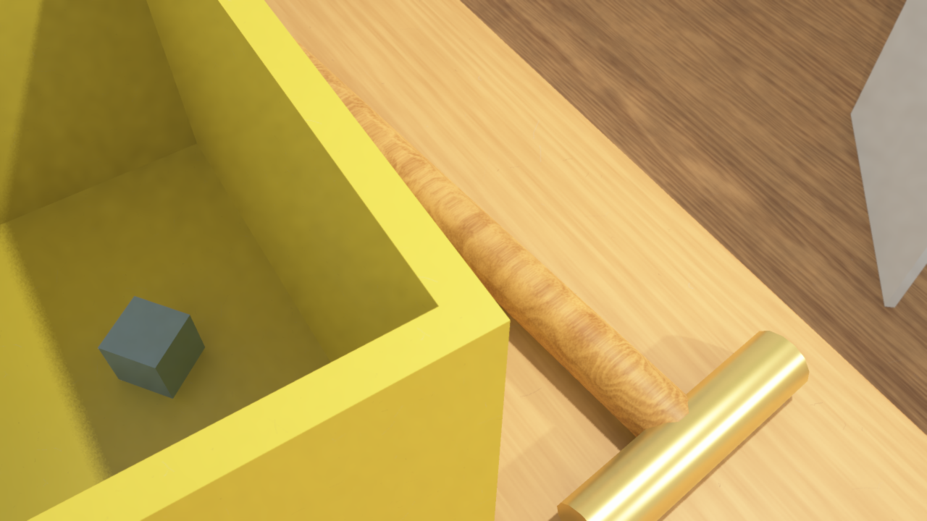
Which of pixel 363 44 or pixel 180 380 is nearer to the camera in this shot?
pixel 180 380

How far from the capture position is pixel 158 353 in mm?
340

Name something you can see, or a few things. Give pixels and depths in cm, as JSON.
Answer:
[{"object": "hammer", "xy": [601, 354], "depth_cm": 34.4}]

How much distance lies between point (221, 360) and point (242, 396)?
20mm

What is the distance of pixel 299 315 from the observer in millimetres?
380

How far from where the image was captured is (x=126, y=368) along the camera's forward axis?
0.348 m

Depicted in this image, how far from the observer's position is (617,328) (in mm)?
379

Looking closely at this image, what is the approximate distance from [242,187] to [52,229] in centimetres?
10.8

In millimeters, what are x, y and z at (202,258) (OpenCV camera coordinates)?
(-117, -1, 397)

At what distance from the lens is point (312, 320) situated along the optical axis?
0.358 metres

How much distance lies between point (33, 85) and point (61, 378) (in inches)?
4.78

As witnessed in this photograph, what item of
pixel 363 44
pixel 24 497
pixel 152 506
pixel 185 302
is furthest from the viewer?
pixel 363 44

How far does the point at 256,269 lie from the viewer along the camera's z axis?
394 mm

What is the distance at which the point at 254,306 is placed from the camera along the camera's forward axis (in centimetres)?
38.2

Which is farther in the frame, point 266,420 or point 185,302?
point 185,302

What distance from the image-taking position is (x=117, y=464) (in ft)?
1.117

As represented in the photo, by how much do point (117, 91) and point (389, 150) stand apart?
0.122 metres

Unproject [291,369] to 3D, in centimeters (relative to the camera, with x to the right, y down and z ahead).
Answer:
(-7.0, 4.5, 36.5)
